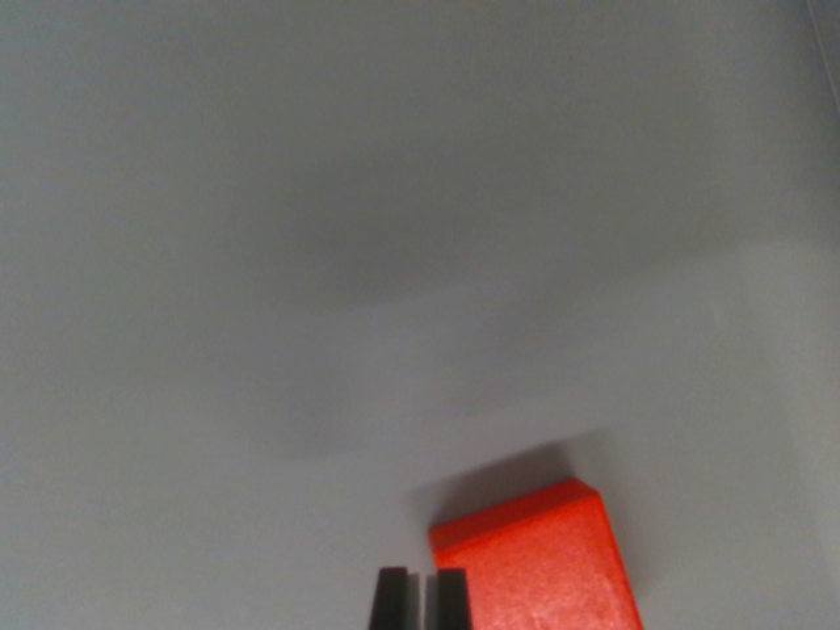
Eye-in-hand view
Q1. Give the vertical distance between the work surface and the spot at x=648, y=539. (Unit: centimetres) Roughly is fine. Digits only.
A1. 0

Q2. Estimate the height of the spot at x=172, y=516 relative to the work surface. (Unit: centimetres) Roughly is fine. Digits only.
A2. 0

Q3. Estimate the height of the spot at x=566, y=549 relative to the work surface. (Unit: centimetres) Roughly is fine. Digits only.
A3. 2

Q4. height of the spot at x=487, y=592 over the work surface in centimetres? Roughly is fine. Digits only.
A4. 2

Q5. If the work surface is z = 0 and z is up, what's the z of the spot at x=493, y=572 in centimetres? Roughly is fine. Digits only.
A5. 2

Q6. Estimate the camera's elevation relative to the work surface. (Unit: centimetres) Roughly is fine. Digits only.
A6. 21

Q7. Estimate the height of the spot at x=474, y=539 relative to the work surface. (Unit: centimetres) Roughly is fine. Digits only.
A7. 2

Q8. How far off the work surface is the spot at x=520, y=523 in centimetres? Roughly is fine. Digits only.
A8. 2

